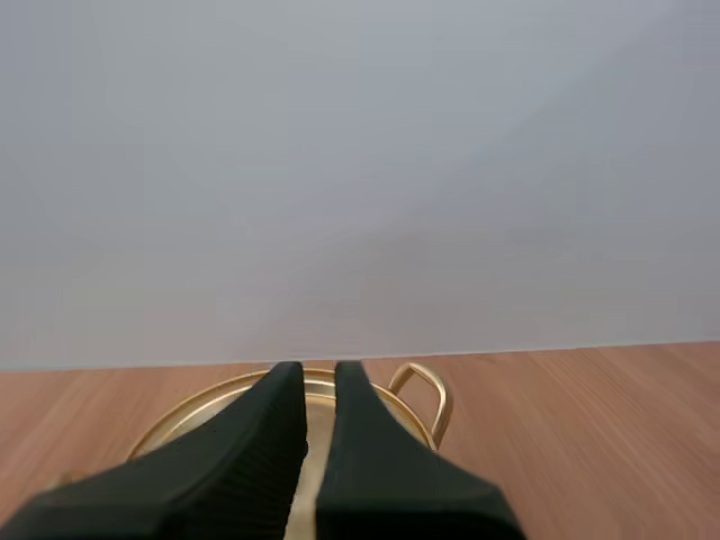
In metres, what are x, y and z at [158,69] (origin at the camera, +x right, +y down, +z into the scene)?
(-0.164, -0.156, 0.339)

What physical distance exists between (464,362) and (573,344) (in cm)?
13.4

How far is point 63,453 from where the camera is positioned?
32.2cm

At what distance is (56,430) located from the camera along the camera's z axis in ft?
1.131

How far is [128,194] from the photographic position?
0.371 metres

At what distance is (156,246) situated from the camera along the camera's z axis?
1.281ft

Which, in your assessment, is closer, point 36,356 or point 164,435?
point 164,435

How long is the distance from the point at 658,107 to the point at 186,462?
1.574 ft

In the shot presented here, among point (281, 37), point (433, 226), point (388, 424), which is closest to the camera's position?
point (388, 424)

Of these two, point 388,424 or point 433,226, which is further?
point 433,226

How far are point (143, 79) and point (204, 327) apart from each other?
0.734 ft

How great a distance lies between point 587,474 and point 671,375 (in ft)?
0.642

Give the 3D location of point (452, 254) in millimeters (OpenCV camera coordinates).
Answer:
(82, -14, 427)

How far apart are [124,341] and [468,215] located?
0.352 m

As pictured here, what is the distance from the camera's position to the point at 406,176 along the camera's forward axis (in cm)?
39.3

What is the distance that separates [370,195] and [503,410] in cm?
22.4

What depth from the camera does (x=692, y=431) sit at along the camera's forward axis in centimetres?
36.3

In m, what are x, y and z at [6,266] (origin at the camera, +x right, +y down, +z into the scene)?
(-0.319, -0.003, 0.382)

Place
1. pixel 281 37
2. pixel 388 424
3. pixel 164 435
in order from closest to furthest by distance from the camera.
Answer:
1. pixel 388 424
2. pixel 164 435
3. pixel 281 37

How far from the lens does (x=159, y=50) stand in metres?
0.334

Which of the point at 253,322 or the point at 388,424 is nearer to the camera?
the point at 388,424

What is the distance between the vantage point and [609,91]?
0.388 metres

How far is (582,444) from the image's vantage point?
0.344 meters
